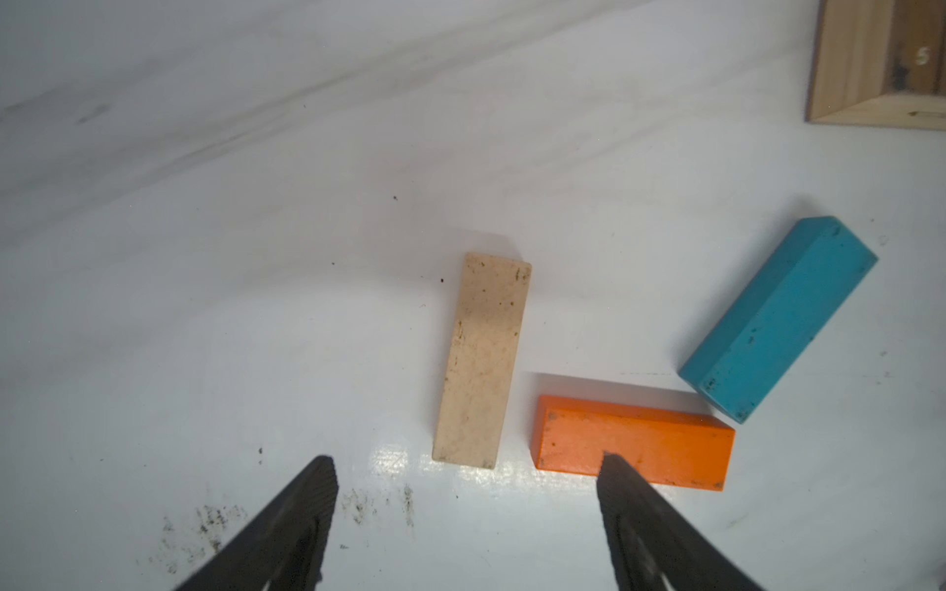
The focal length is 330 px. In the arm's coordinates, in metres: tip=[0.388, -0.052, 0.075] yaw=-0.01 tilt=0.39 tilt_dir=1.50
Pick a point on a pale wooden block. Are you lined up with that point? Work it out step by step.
Pale wooden block: pixel (480, 360)
Where the gripper would land: (465, 400)
Gap right in the image ≈ 0.007 m
Gap up in the image ≈ 0.016 m
Image right, in the arm's axes = (cos(yaw), sin(yaw)) = (cos(-0.01), sin(-0.01)) = (1.000, -0.010)
Image up, in the arm's axes = (-sin(yaw), cos(yaw)) = (0.010, 1.000)
Move = gap right × image right + gap up × image up = 0.007 × (1.000, -0.010) + 0.016 × (0.010, 1.000) = (0.007, 0.016) m
Target = tip + move = (0.388, -0.052) + (0.007, 0.016) = (0.395, -0.036) m
Length of the move = √(0.007² + 0.016²) = 0.017 m
Lined up (within 0.02 m)? 0.017 < 0.02, so yes
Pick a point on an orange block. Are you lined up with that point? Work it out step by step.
Orange block: pixel (634, 443)
Where the gripper would land: (465, 400)
Gap right in the image ≈ 0.077 m
Gap up in the image ≈ -0.020 m
Image right, in the arm's axes = (cos(yaw), sin(yaw)) = (cos(-0.01), sin(-0.01)) = (1.000, -0.010)
Image up, in the arm's axes = (-sin(yaw), cos(yaw)) = (0.010, 1.000)
Move = gap right × image right + gap up × image up = 0.077 × (1.000, -0.010) + (-0.020) × (0.010, 1.000) = (0.077, -0.021) m
Target = tip + move = (0.388, -0.052) + (0.077, -0.021) = (0.465, -0.073) m
Length of the move = √(0.077² + (-0.021)²) = 0.080 m
Lined up (within 0.02 m)? 0.080 ≥ 0.02, so no
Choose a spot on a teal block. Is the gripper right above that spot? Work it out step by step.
Teal block: pixel (778, 317)
Where the gripper would land: (465, 400)
Gap right in the image ≈ 0.139 m
Gap up in the image ≈ 0.033 m
Image right, in the arm's axes = (cos(yaw), sin(yaw)) = (cos(-0.01), sin(-0.01)) = (1.000, -0.010)
Image up, in the arm's axes = (-sin(yaw), cos(yaw)) = (0.010, 1.000)
Move = gap right × image right + gap up × image up = 0.139 × (1.000, -0.010) + 0.033 × (0.010, 1.000) = (0.139, 0.032) m
Target = tip + move = (0.388, -0.052) + (0.139, 0.032) = (0.527, -0.020) m
Length of the move = √(0.139² + 0.032²) = 0.143 m
Lined up (within 0.02 m)? 0.143 ≥ 0.02, so no
